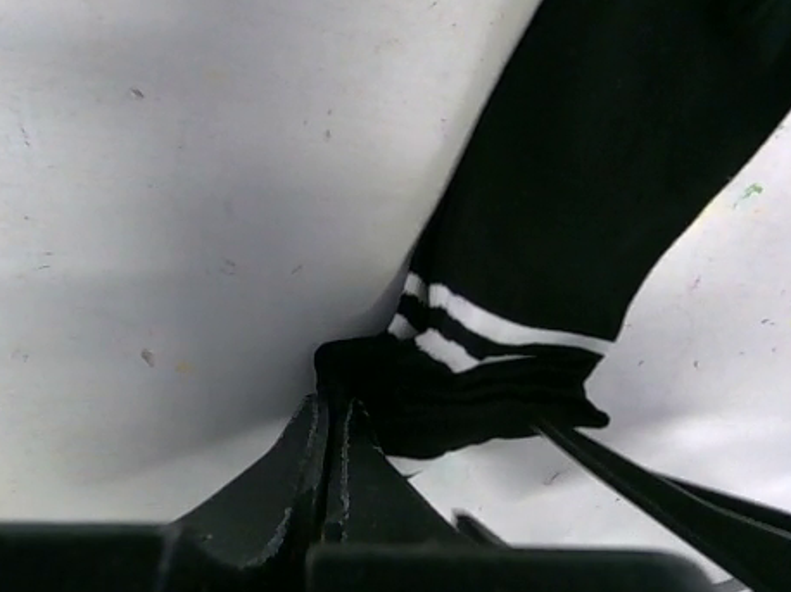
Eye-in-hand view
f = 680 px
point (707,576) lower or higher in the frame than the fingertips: Lower
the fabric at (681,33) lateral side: Right
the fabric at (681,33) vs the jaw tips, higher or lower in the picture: Higher
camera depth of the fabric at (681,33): 14.9 centimetres
